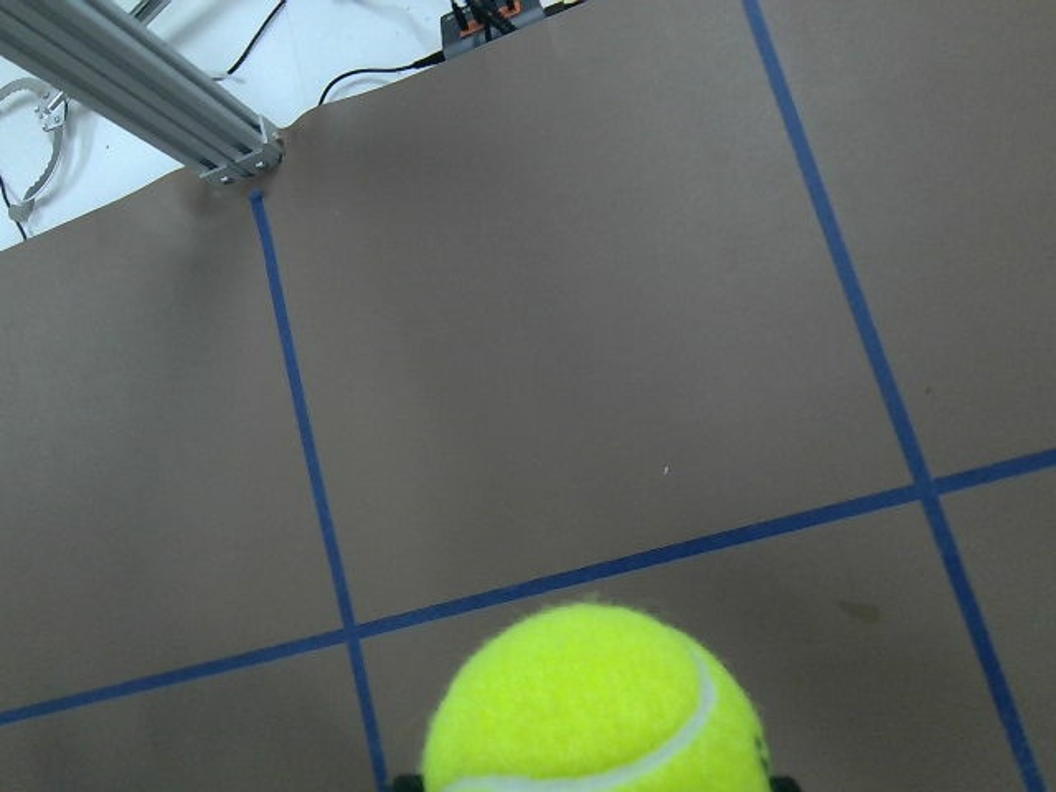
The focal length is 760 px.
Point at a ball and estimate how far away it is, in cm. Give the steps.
Pixel: (591, 697)
Edge pixels: (444, 697), (746, 697)
Size in the image = 746 − 444 = 302 px
Actual size ≈ 5.7 cm
Depth = focal length × actual size / size in the image = 760 × 5.7 / 302 = 14.3 cm
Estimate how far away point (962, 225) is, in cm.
47.0
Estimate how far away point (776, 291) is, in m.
0.49
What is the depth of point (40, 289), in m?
0.67
